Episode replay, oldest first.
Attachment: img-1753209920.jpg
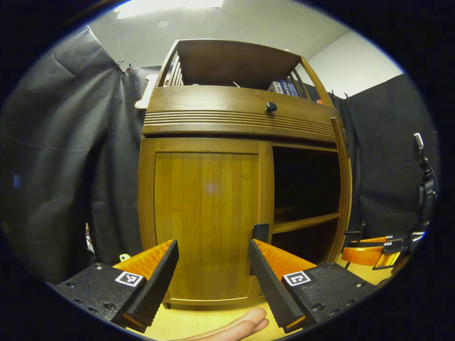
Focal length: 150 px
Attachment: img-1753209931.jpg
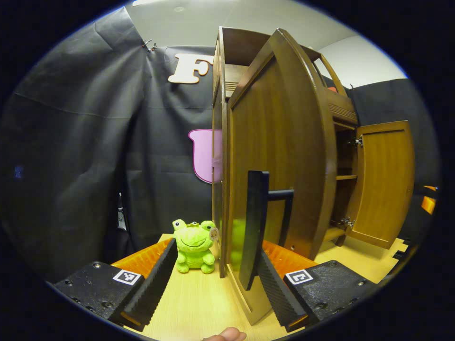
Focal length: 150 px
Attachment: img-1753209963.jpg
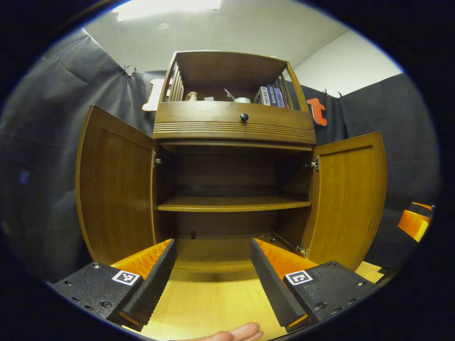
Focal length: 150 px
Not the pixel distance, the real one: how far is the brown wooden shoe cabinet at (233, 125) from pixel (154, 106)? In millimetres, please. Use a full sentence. A string stretched from the brown wooden shoe cabinet at (233, 125) to pixel (154, 106) would measure 621 mm.
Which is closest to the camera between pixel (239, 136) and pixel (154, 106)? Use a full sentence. Of pixel (239, 136) and pixel (154, 106), nearest the camera position is pixel (239, 136).
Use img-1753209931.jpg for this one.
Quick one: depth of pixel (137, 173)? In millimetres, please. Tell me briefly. In camera coordinates, pixel (137, 173) has a depth of 585 mm.
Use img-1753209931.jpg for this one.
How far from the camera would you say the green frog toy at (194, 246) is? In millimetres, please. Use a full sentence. Relative to the camera, the green frog toy at (194, 246) sits at a depth of 399 mm.
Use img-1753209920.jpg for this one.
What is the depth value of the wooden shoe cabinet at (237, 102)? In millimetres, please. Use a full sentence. The scene depth at the wooden shoe cabinet at (237, 102) is 307 mm.
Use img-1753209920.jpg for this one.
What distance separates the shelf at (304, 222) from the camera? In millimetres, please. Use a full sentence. The distance from the camera to the shelf at (304, 222) is 334 mm.
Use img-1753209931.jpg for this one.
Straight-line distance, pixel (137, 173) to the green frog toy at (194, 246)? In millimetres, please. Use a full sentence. The direct distance between pixel (137, 173) and the green frog toy at (194, 246) works out to 434 mm.
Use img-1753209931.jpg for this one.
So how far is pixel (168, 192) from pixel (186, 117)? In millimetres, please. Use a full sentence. In the real scene, pixel (168, 192) and pixel (186, 117) are separated by 432 mm, point to point.
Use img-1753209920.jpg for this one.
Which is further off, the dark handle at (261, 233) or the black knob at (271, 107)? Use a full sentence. Of the dark handle at (261, 233) and the black knob at (271, 107), the one sitting further away is the black knob.
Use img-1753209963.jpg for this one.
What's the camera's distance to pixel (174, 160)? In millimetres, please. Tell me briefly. From the lens, pixel (174, 160) is about 669 mm away.
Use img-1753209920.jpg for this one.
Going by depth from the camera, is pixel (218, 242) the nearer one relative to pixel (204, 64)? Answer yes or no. yes
